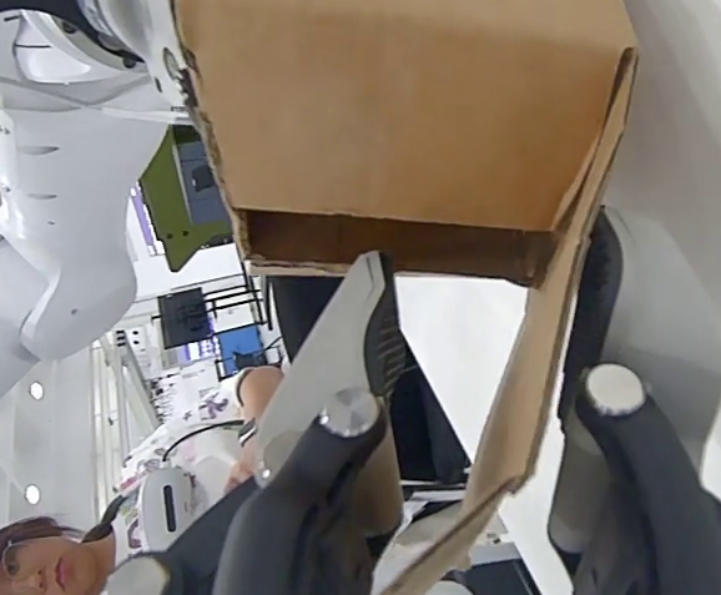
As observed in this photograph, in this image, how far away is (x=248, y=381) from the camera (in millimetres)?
1084

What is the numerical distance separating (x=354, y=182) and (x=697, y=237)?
0.276 ft

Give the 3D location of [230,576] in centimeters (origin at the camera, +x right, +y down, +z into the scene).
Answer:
(-1.4, 3.1, 7.2)

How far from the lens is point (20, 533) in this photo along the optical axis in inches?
40.10

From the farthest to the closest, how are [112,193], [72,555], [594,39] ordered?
1. [72,555]
2. [112,193]
3. [594,39]

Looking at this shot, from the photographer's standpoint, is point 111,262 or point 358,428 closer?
point 358,428

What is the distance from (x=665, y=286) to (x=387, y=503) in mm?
53

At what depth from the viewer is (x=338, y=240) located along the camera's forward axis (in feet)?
0.518

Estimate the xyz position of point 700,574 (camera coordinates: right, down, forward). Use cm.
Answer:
(3.7, 3.1, 6.0)

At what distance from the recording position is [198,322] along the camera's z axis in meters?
5.561

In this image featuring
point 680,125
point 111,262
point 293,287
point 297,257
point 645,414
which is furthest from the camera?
point 293,287

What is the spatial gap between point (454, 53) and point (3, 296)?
480 mm

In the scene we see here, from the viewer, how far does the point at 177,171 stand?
3.248 ft

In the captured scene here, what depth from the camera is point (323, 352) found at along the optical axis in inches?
4.14

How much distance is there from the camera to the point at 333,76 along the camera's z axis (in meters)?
0.112

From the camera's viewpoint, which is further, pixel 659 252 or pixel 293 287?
pixel 293 287

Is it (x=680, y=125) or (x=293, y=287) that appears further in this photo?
(x=293, y=287)

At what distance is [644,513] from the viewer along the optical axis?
6.6cm

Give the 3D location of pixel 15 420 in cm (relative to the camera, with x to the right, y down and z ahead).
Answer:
(-288.1, 101.8, 575.5)

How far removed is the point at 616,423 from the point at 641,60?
0.339 feet

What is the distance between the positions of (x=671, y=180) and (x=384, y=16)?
0.083 m

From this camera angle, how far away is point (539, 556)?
1.036ft

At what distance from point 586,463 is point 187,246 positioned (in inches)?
40.71
